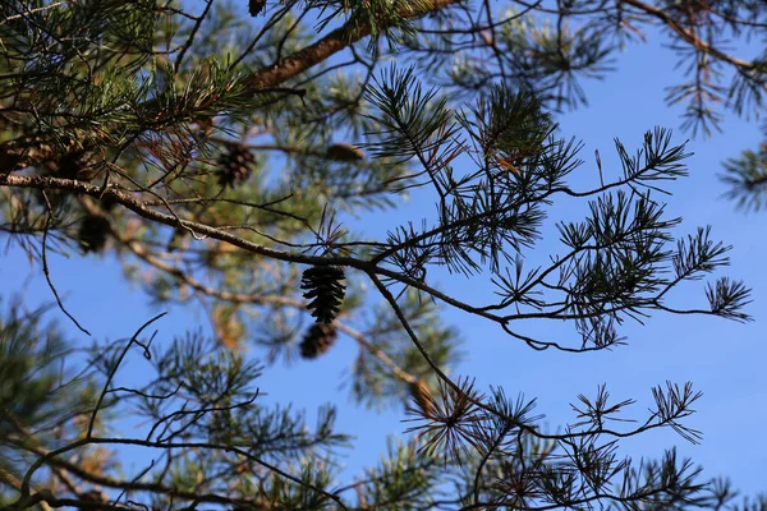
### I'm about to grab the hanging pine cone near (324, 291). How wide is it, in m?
0.04m

